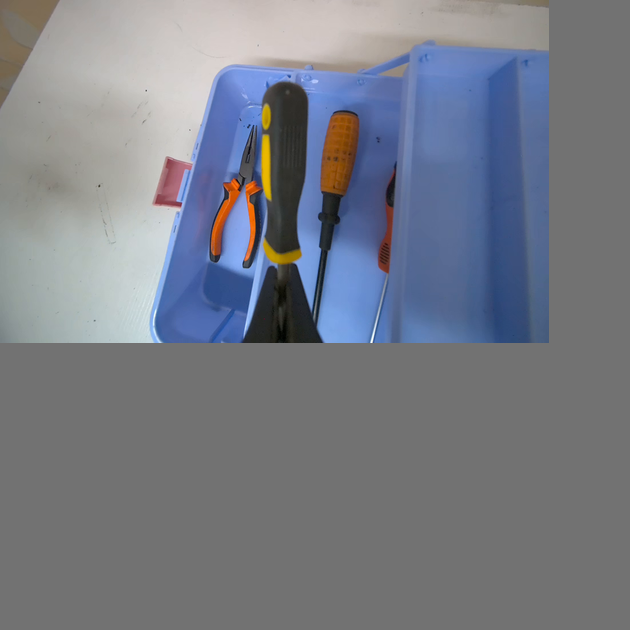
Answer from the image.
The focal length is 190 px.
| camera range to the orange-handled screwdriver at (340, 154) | 153 millimetres. |
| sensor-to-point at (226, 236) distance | 246 millimetres. |
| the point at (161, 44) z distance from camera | 337 millimetres. |
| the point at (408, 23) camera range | 276 millimetres. |
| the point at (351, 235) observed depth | 158 millimetres. |
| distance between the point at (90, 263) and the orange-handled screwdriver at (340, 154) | 365 millimetres. |
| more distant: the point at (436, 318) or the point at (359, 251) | The point at (359, 251). |
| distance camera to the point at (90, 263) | 271 millimetres. |
